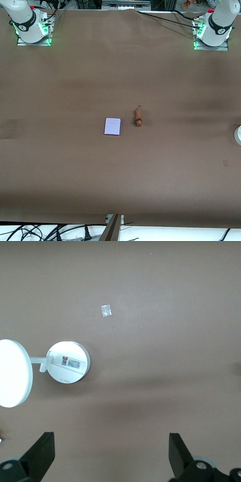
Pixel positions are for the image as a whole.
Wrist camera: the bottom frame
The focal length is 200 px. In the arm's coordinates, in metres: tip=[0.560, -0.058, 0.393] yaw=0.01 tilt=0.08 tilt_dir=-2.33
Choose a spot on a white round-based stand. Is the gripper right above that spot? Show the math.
White round-based stand: at (68, 361)
Where the gripper would land: (128, 365)
Gap right in the image ≈ -0.166 m
Gap up in the image ≈ 0.017 m
Image right, in the arm's axes = (cos(yaw), sin(yaw)) = (cos(0.01), sin(0.01)) = (1.000, 0.010)
Image up, in the arm's axes = (-sin(yaw), cos(yaw)) = (-0.010, 1.000)
Move = gap right · image right + gap up · image up = -0.166 · (1.000, 0.010) + 0.017 · (-0.010, 1.000) = (-0.166, 0.015) m
Goal = tip + move = (0.560, -0.058) + (-0.166, 0.015) = (0.394, -0.043) m
Length of the move = √((-0.166)² + 0.015²) = 0.167 m
Lined up (within 0.02 m)? 0.167 ≥ 0.02, so no
